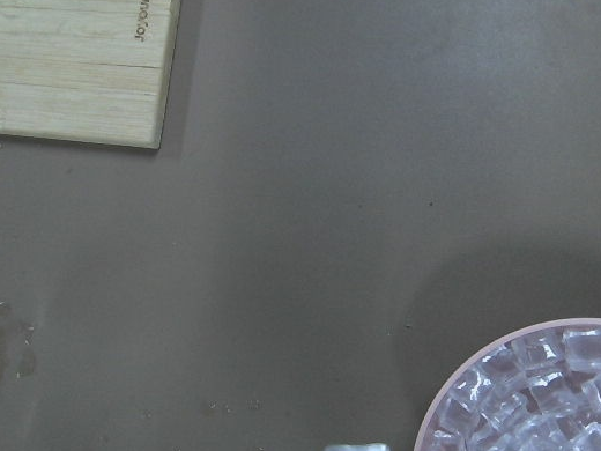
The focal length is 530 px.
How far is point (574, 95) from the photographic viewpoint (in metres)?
0.397

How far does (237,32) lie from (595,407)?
383 mm

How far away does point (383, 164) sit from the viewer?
419mm

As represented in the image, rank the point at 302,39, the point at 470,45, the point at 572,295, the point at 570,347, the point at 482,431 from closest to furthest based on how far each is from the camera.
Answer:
the point at 570,347 → the point at 482,431 → the point at 572,295 → the point at 470,45 → the point at 302,39

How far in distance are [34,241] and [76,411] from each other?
151mm

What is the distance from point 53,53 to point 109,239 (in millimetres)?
167

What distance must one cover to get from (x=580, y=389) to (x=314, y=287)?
0.196m

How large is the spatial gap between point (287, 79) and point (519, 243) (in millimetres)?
224

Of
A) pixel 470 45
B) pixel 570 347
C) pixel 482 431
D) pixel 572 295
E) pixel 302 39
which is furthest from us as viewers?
pixel 302 39

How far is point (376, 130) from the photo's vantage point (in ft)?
1.387

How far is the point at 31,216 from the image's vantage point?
1.556ft

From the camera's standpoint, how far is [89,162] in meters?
0.469

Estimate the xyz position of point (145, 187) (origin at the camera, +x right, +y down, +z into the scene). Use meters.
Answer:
(-0.131, -0.032, 0.456)

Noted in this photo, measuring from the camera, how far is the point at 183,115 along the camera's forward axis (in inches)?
17.93

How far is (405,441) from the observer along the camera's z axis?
1.301ft

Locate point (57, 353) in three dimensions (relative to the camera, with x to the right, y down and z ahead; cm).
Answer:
(-20.8, 10.9, 45.8)

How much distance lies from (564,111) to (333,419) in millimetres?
291

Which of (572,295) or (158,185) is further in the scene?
(158,185)

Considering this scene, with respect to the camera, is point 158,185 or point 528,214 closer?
point 528,214

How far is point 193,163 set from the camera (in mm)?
450

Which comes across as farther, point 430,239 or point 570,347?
point 430,239

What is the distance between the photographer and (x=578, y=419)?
0.323 metres

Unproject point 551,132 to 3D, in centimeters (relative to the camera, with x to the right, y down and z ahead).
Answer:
(18.8, -7.0, 39.7)
